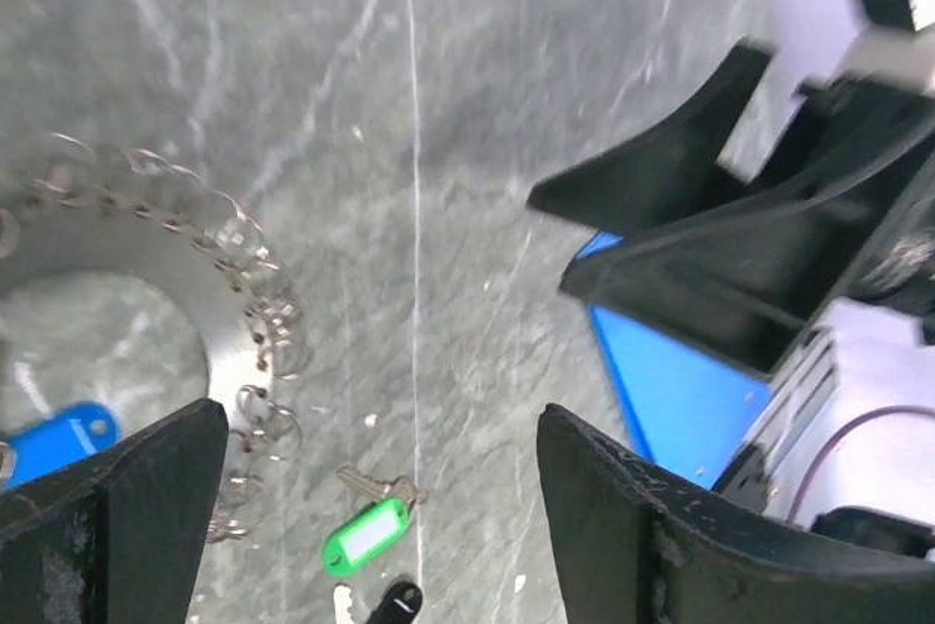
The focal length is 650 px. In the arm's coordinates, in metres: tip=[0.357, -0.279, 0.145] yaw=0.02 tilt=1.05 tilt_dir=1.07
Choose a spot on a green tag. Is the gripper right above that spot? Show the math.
Green tag: pixel (372, 531)
Spot straight below the gripper: (171, 371)
Error right in the image ≈ 0.095 m
Error up in the image ≈ -0.082 m
Image right, in the arm's axes = (cos(yaw), sin(yaw)) = (cos(0.02), sin(0.02)) = (1.000, 0.020)
Image up, in the arm's axes = (-sin(yaw), cos(yaw)) = (-0.020, 1.000)
Move = error right * image right + error up * image up = 0.095 * (1.000, 0.020) + (-0.082) * (-0.020, 1.000) = (0.097, -0.080) m
New position = tip + move = (0.357, -0.279) + (0.097, -0.080) = (0.454, -0.359) m
Distance to move = sqrt(0.097^2 + (-0.080)^2) = 0.126 m
Lined up (within 0.02 m)? 0.126 >= 0.02, so no
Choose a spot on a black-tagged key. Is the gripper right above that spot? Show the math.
Black-tagged key: pixel (394, 614)
Spot straight below the gripper: (171, 371)
Error right in the image ≈ 0.110 m
Error up in the image ≈ -0.127 m
Image right, in the arm's axes = (cos(yaw), sin(yaw)) = (cos(0.02), sin(0.02)) = (1.000, 0.020)
Image up, in the arm's axes = (-sin(yaw), cos(yaw)) = (-0.020, 1.000)
Move = error right * image right + error up * image up = 0.110 * (1.000, 0.020) + (-0.127) * (-0.020, 1.000) = (0.113, -0.125) m
New position = tip + move = (0.357, -0.279) + (0.113, -0.125) = (0.470, -0.404) m
Distance to move = sqrt(0.113^2 + (-0.125)^2) = 0.169 m
Lined up (within 0.02 m)? 0.169 >= 0.02, so no
